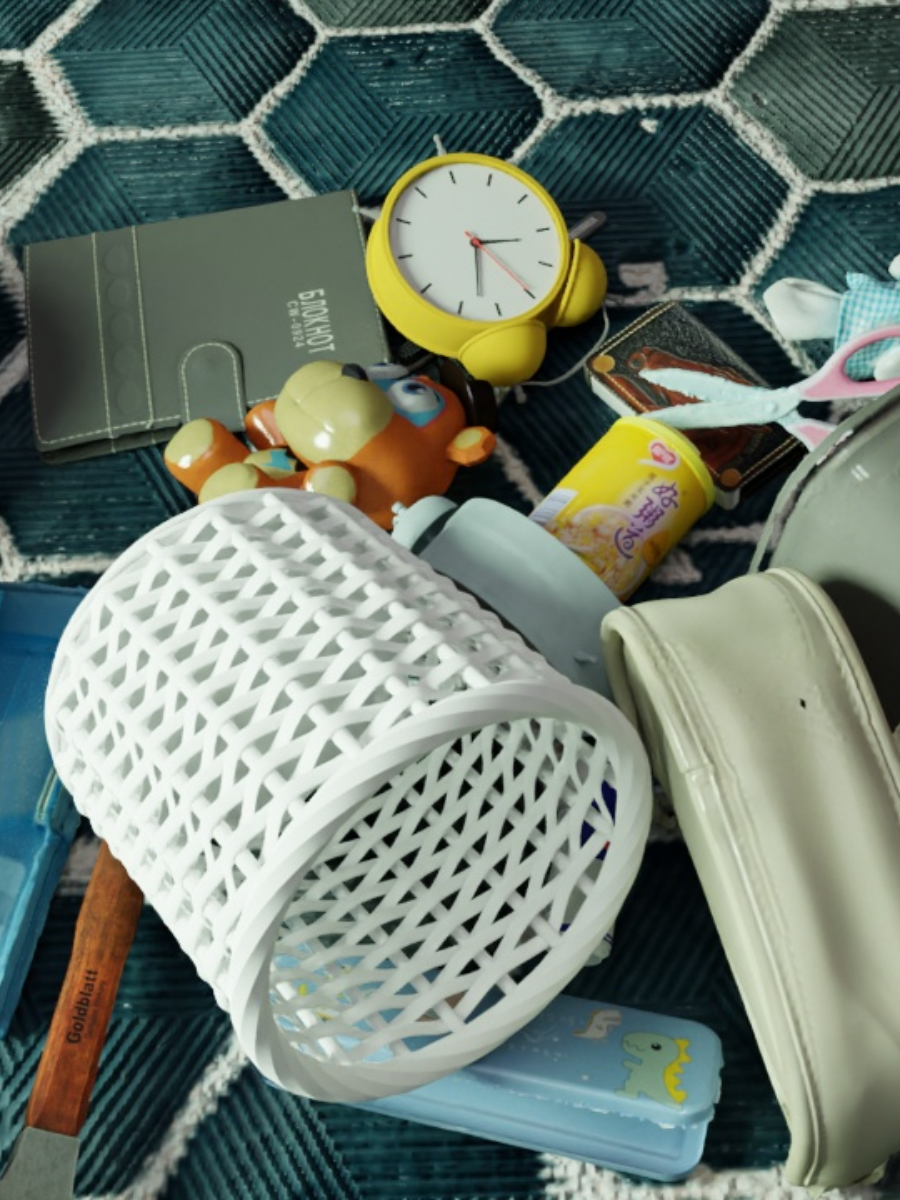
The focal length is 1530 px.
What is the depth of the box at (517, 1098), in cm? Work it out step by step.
Opposite edges: (356, 1103), (675, 1181)
True size ≈ 14.3 cm
Apparent size = √((675 − 356)² + (1181 − 1103)²) = 328 px
Distance from the camera = focal length × true size ÷ apparent size = 1530 × 14.3 ÷ 328 = 66.7 cm
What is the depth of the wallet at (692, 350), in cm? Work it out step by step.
Opposite edges: (619, 330), (775, 473)
True size ≈ 11.8 cm
Apparent size = √((775 − 619)² + (473 − 330)²) = 212 px
Distance from the camera = focal length × true size ÷ apparent size = 1530 × 11.8 ÷ 212 = 85.2 cm
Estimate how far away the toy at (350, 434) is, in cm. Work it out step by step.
Opposite edges: (188, 421), (478, 463)
True size ≈ 15.5 cm
Apparent size = √((478 − 188)² + (463 − 421)²) = 293 px
Distance from the camera = focal length × true size ÷ apparent size = 1530 × 15.5 ÷ 293 = 80.9 cm
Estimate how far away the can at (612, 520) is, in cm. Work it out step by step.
Opposite edges: (687, 438), (578, 556)
True size ≈ 8.3 cm
Apparent size = √((687 − 578)² + (556 − 438)²) = 161 px
Distance from the camera = focal length × true size ÷ apparent size = 1530 × 8.3 ÷ 161 = 78.9 cm
